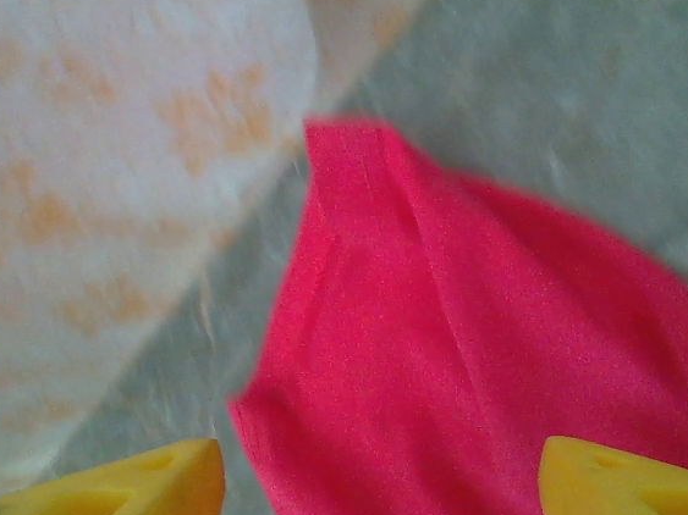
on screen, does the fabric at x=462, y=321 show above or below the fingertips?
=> above
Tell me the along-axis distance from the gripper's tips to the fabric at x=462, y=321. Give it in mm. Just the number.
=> 63
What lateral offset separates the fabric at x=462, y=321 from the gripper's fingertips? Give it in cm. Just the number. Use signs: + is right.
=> 2.6
